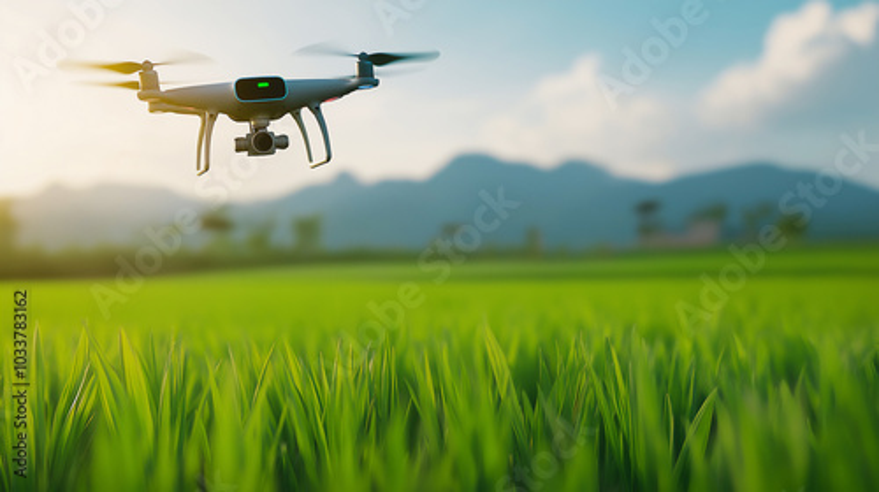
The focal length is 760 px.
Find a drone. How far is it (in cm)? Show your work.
Location: (252, 101)
Edges: (79, 65), (438, 55)
Span in pixels = sqrt((438 - 79)**2 + (65 - 55)**2) = 359 px
Real span ~ 42.7 cm
Distance = focal length * real span / span in pixels = 760 * 42.7 / 359 = 90.4 cm
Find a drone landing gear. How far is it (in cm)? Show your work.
Location: (322, 129)
Edges: (308, 106), (322, 164)
Span in pixels = sqrt((322 - 308)**2 + (164 - 106)**2) = 60 px
Real span ~ 7.4 cm
Distance = focal length * real span / span in pixels = 760 * 7.4 / 60 = 93.7 cm
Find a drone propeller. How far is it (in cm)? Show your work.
Location: (134, 64)
Edges: (64, 67), (210, 58)
Span in pixels = sqrt((210 - 64)**2 + (67 - 58)**2) = 146 px
Real span ~ 18.9 cm
Distance = focal length * real span / span in pixels = 760 * 18.9 / 146 = 98.4 cm
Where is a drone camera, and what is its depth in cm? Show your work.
Location: (261, 143)
Edges: (236, 144), (289, 141)
Span in pixels = sqrt((289 - 236)**2 + (144 - 141)**2) = 53 px
Real span ~ 6.3 cm
Distance = focal length * real span / span in pixels = 760 * 6.3 / 53 = 90.3 cm
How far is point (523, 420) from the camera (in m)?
0.81
